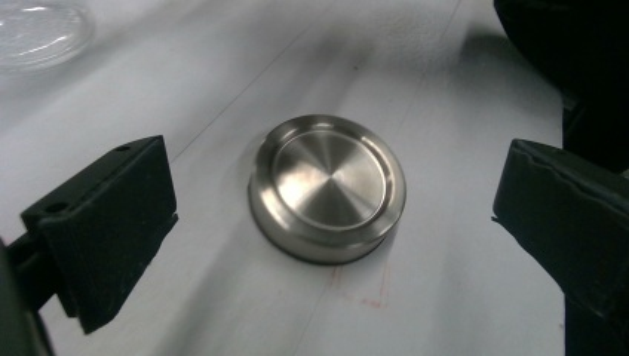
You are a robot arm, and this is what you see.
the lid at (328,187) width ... 0.07 m
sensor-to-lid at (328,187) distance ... 0.15 m
